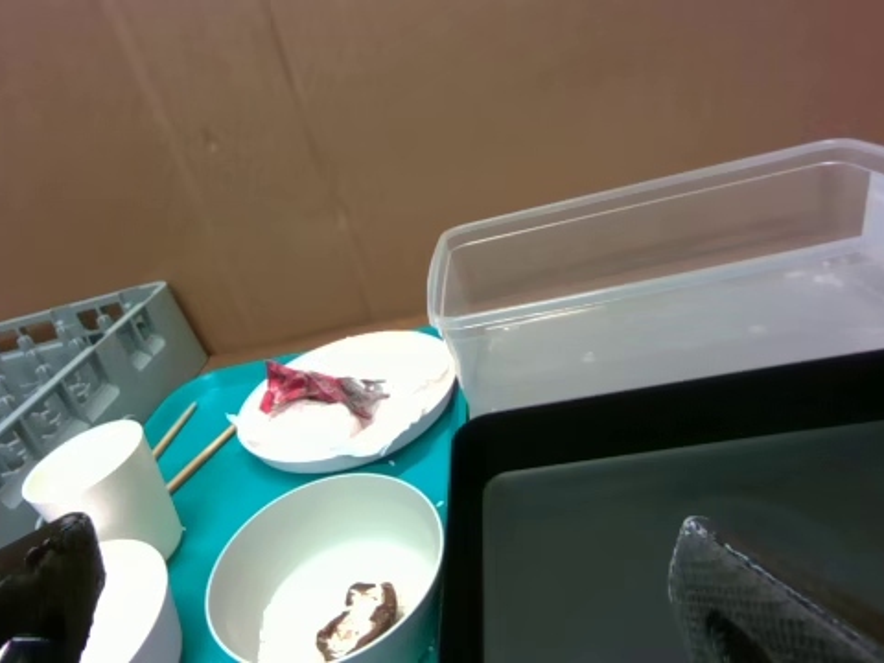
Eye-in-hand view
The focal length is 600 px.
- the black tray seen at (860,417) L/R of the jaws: right
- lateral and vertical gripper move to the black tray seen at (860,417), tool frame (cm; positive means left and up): [-26.6, -11.2]
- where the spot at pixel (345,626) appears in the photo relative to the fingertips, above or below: below
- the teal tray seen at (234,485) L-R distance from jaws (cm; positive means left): +11.4
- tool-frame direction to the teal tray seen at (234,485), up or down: down
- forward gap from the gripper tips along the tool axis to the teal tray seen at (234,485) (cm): 28.8
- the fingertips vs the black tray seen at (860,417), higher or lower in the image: lower
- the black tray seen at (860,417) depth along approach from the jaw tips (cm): 21.2
